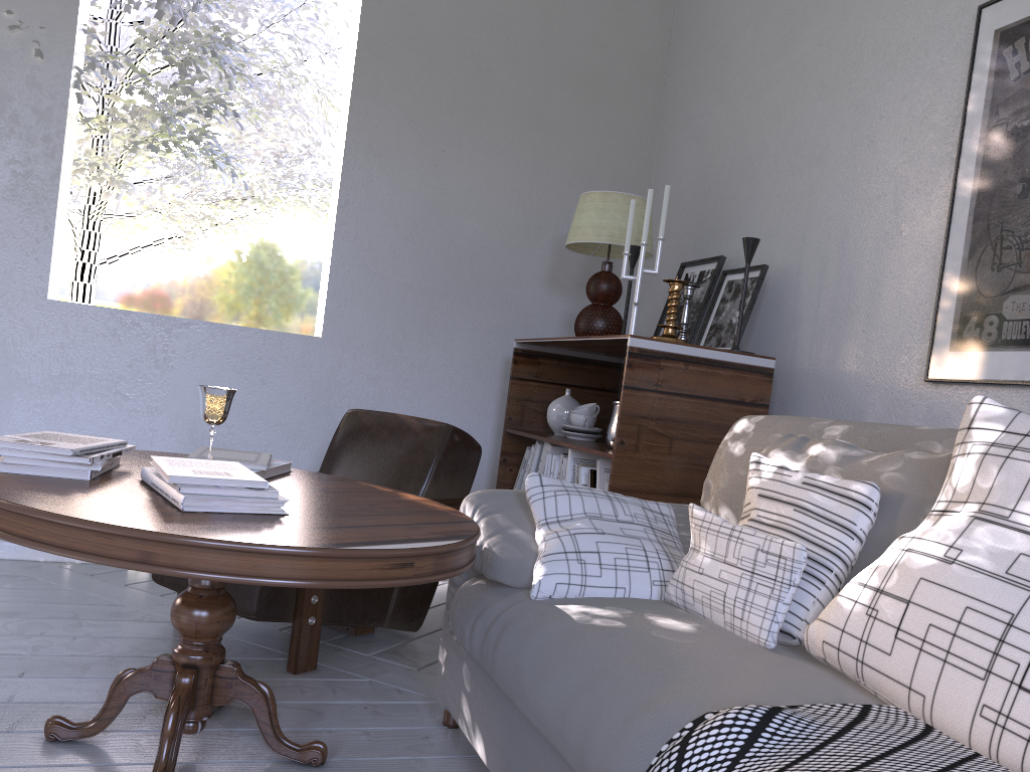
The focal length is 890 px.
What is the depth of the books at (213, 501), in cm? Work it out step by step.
Opposite edges: (141, 479), (286, 512)
True size ~ 22.3 cm
Size in pixels = sqrt((286 - 141)**2 + (512 - 479)**2) = 149 px
Depth = focal length * true size / size in pixels = 890 * 22.3 / 149 = 133.2 cm
